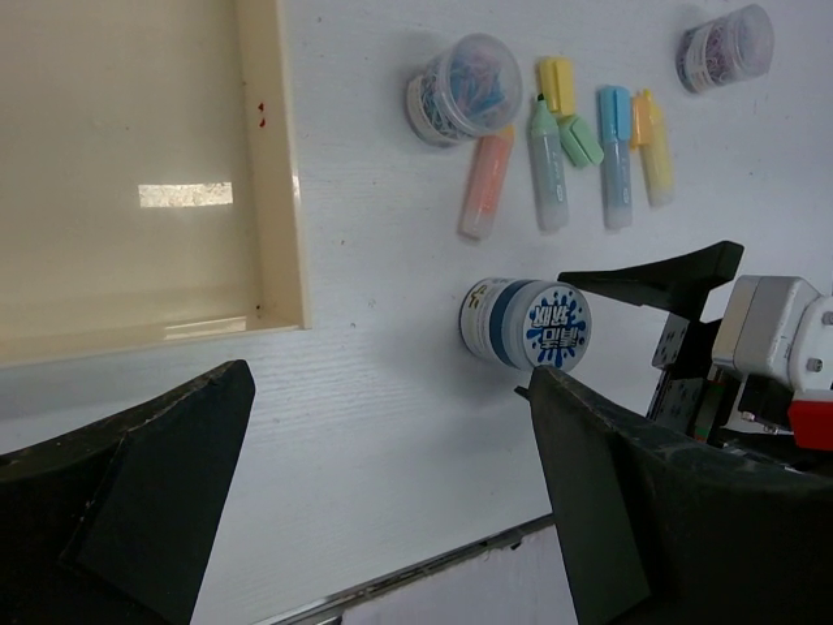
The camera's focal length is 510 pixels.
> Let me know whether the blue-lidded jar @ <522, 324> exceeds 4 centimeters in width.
Yes
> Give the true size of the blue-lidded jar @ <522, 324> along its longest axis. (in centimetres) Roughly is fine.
In the real world, the longest dimension of the blue-lidded jar @ <522, 324> is about 9 centimeters.
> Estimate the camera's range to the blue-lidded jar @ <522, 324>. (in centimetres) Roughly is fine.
The blue-lidded jar @ <522, 324> sits 33 centimeters from the camera.
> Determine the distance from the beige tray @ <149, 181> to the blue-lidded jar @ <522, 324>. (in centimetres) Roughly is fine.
The distance of the beige tray @ <149, 181> from the blue-lidded jar @ <522, 324> is about 23 centimeters.
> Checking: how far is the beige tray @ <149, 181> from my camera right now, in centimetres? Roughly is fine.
Looking through the camera, the beige tray @ <149, 181> is about 28 centimeters away.
